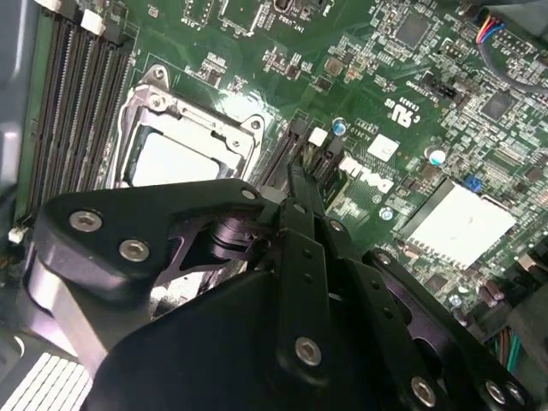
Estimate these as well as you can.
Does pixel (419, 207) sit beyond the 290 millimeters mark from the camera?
no
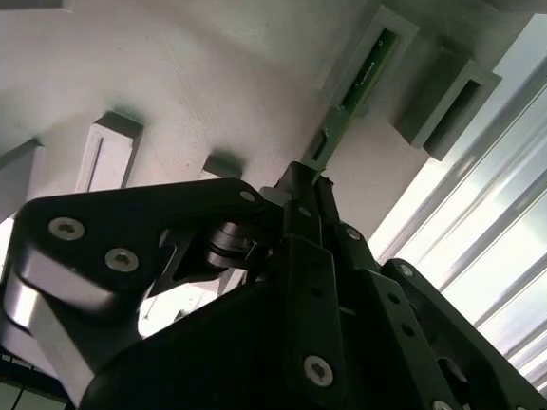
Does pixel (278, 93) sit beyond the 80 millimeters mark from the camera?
yes
